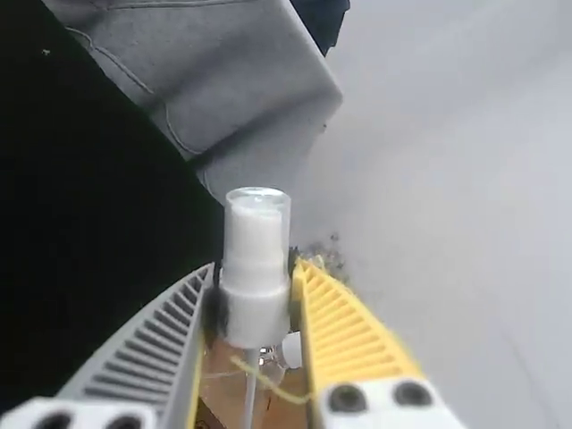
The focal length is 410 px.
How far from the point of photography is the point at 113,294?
12.75 inches

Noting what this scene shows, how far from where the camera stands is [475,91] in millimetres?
1418

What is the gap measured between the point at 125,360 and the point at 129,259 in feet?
0.946

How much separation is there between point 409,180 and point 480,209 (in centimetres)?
28.0

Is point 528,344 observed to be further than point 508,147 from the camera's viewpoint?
No

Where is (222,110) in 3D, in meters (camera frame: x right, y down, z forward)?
(-0.086, -0.158, 0.648)

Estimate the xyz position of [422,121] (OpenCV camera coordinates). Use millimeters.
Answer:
(534, -324, 1495)

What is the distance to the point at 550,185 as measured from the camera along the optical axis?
100.5 centimetres

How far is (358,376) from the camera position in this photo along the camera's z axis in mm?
84

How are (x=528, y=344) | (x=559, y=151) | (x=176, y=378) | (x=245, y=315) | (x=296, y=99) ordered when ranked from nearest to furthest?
(x=176, y=378) < (x=245, y=315) < (x=296, y=99) < (x=528, y=344) < (x=559, y=151)

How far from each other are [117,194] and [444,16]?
6.318 feet

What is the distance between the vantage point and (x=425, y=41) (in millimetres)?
1826

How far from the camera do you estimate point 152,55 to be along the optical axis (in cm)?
59.5

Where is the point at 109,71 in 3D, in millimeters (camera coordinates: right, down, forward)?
(-251, -206, 611)

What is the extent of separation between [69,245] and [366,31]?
7.280ft

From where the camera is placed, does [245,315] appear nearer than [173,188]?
Yes

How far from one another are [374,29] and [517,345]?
1.821m

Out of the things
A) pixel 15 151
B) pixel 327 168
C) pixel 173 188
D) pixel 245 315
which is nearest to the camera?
pixel 245 315

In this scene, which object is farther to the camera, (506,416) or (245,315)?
(506,416)

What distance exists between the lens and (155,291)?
36.6cm

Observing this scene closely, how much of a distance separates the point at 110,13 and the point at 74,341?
18.95 inches

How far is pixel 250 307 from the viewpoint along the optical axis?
12.0cm

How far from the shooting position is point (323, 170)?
1.689 meters
